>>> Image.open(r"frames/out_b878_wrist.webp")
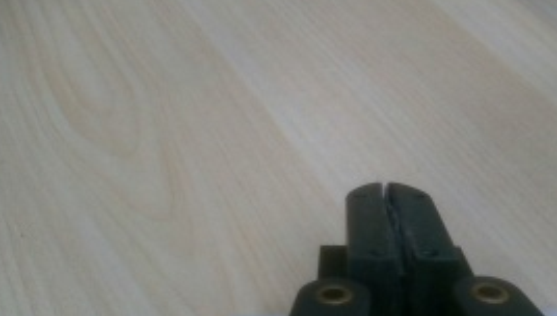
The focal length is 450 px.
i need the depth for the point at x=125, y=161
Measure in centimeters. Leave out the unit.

16.7

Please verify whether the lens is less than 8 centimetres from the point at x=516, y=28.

No.

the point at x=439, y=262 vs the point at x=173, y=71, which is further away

point at x=173, y=71

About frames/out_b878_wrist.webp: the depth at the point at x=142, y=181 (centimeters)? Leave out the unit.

16.1

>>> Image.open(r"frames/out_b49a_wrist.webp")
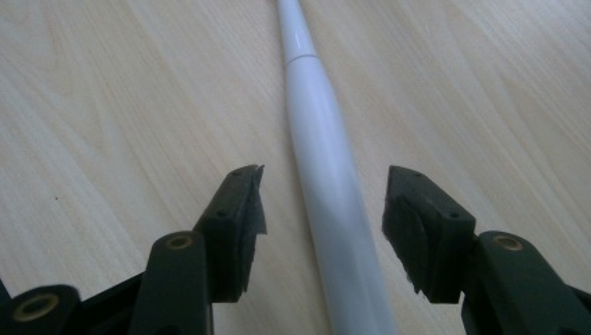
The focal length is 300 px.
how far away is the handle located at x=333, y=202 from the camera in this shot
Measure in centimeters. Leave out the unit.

10.9

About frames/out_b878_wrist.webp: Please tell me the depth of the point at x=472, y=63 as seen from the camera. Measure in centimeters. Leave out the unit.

15.9

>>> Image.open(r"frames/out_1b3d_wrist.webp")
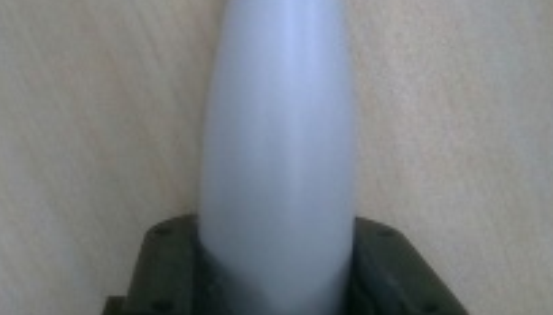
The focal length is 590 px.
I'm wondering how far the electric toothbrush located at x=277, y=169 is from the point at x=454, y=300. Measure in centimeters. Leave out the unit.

2.8

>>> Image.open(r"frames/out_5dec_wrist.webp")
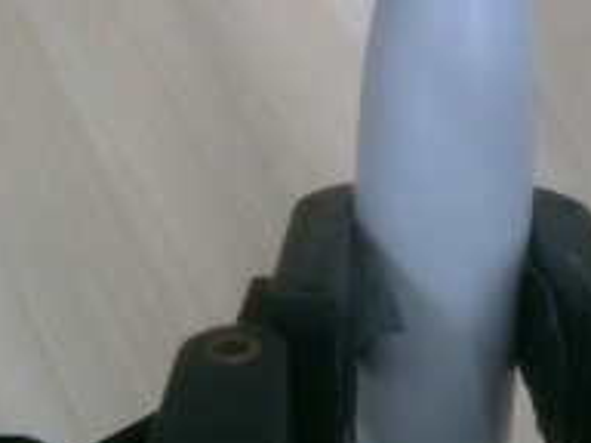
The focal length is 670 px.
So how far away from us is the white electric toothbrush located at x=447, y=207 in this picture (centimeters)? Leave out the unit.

8.4

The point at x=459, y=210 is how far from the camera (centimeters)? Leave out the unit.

8.4

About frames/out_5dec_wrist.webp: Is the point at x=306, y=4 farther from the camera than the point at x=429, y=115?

Yes.

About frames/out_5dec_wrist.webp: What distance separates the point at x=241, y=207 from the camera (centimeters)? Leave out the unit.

19.2

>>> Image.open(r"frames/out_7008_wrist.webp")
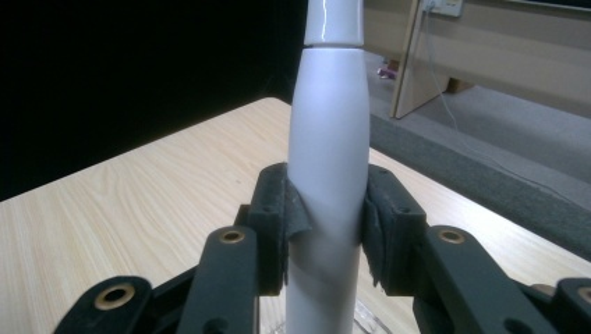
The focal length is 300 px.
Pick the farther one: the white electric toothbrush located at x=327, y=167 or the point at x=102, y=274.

point at x=102, y=274

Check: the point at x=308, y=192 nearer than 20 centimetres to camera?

Yes.

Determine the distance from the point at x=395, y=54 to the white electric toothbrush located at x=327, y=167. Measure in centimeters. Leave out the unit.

189.7

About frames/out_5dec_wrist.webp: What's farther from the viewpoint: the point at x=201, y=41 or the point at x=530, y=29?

point at x=201, y=41

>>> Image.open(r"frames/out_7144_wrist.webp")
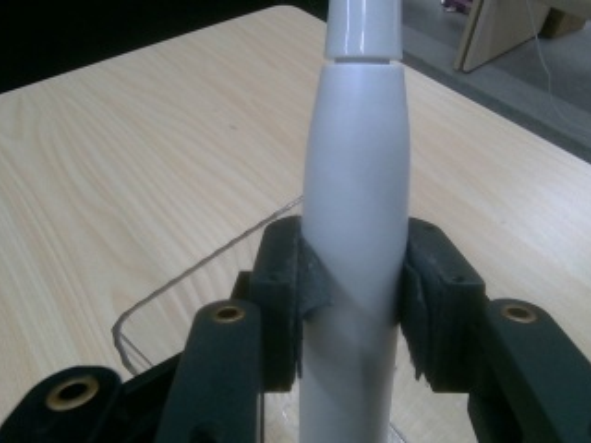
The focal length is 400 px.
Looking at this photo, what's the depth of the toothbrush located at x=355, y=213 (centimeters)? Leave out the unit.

8.4

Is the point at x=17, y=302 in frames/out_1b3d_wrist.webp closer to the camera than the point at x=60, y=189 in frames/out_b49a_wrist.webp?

Yes.

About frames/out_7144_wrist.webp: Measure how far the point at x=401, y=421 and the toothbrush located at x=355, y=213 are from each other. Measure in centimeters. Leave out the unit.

16.6

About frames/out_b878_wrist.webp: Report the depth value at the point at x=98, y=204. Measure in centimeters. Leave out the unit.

16.0

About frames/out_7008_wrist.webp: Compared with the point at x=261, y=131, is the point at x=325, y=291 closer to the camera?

Yes.

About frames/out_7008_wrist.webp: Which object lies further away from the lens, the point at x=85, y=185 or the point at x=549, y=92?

point at x=549, y=92

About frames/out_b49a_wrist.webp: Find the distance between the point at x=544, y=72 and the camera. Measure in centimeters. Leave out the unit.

16.6

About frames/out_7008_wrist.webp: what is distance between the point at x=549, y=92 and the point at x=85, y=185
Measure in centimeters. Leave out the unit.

172.2

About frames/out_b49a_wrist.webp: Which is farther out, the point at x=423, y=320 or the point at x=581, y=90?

point at x=581, y=90

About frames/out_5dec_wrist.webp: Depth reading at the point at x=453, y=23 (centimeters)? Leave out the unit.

7.9

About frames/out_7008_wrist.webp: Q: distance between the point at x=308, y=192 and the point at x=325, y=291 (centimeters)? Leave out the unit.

3.3

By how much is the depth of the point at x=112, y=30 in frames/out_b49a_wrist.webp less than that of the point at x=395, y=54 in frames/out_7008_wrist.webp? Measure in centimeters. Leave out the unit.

161.2

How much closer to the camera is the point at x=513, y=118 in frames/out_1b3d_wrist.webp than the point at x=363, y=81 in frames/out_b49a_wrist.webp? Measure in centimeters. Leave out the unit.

4.8

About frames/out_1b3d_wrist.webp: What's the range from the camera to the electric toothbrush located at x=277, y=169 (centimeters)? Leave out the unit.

7.9

